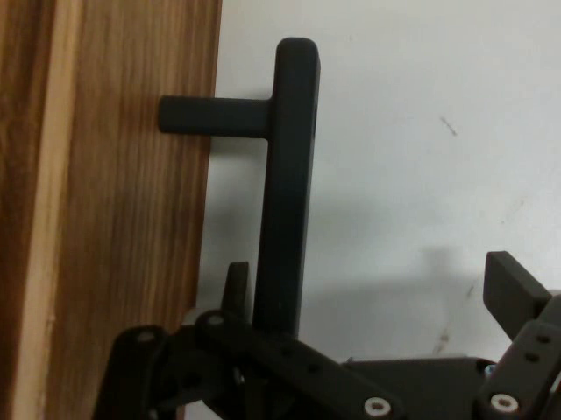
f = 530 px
Query: Distance between the point at (76, 343) and the point at (4, 335) please
(A) 0.9 inches (B) 1.8 inches
Result: (A)
Query: what depth is the point at (4, 335) at
(A) 3.4 inches (B) 5.2 inches
Result: (B)
Query: Depth estimate for the point at (76, 343), please.
(A) 12.4 inches (B) 25.8 inches (C) 6.0 inches (D) 53.5 inches
Result: (C)
Query: Distance of the point at (92, 267) from the lens?
(A) 1.8 inches (B) 0.9 inches (C) 6.2 inches (D) 3.3 inches
Result: (C)
Query: Please report the distance between the lens and the point at (419, 266).
(A) 9.0 inches (B) 19.5 inches
Result: (A)
Query: What is the depth value of the point at (520, 95)?
(A) 24.1 inches (B) 8.8 inches (C) 14.6 inches (D) 39.9 inches
Result: (B)
Query: Distance from camera to the point at (145, 117): does it exceed 13 inches?
(A) No (B) Yes
Result: (A)
